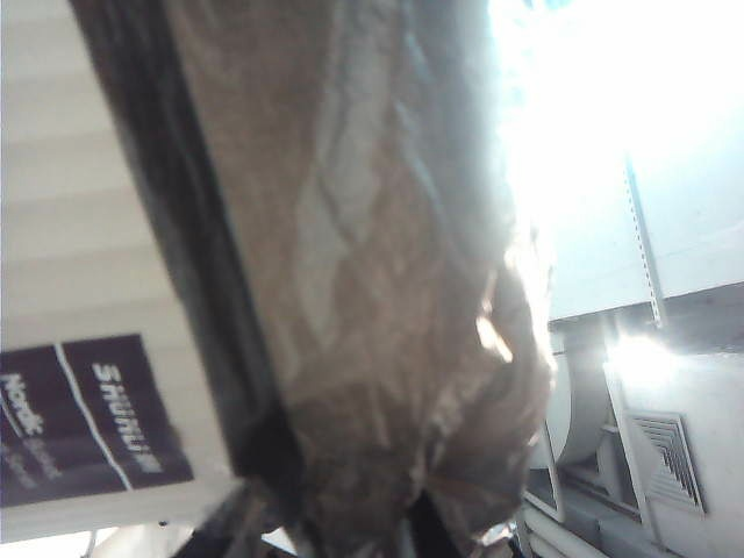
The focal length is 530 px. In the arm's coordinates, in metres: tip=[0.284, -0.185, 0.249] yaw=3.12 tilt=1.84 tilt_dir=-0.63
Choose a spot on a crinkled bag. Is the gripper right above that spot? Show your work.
Crinkled bag: at (372, 292)
Going straight down, the gripper lands at: (330, 491)
Offset right in the image ~ -0.024 m (measured in the arm's xy plane; from this camera angle, the point appears right of the landing spot)
Offset up in the image ~ -0.024 m (measured in the arm's xy plane; from this camera angle, the point appears above the landing spot)
Image right, in the arm's axes = (cos(yaw), sin(yaw)) = (cos(3.12), sin(3.12)) = (-1.000, 0.022)
Image up, in the arm's axes = (-sin(yaw), cos(yaw)) = (-0.022, -1.000)
Move = offset right * image right + offset up * image up = -0.024 * (-1.000, 0.022) + (-0.024) * (-0.022, -1.000) = (0.025, 0.023) m
Goal = tip + move = (0.284, -0.185) + (0.025, 0.023) = (0.309, -0.162) m
Distance to move = sqrt(0.025**2 + 0.023**2) = 0.034 m
Lined up (within 0.02 m)? 0.034 >= 0.02, so no
